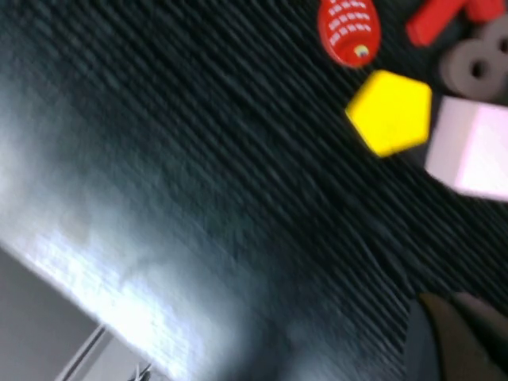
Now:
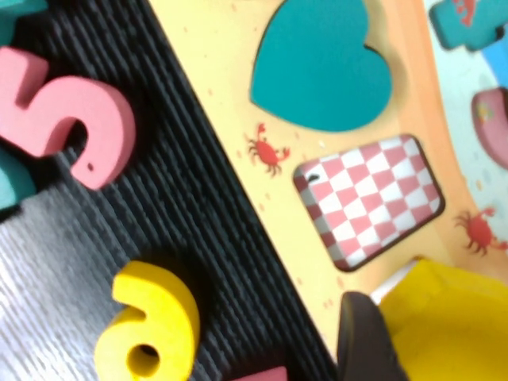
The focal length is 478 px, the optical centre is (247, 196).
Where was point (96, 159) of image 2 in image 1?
out of view
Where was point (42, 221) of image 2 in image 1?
out of view
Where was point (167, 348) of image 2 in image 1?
out of view
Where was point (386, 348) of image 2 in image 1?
on the gripper
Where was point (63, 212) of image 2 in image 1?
out of view
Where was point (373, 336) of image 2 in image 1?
on the gripper
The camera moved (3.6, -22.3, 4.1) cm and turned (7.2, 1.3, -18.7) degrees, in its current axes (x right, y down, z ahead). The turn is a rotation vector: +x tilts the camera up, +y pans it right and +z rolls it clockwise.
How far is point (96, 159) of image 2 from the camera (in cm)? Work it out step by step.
In image 1: out of view, so can't triangulate
Depth ≈ 13.0 cm
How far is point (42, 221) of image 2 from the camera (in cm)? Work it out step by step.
In image 1: out of view, so can't triangulate
Depth ≈ 14.5 cm
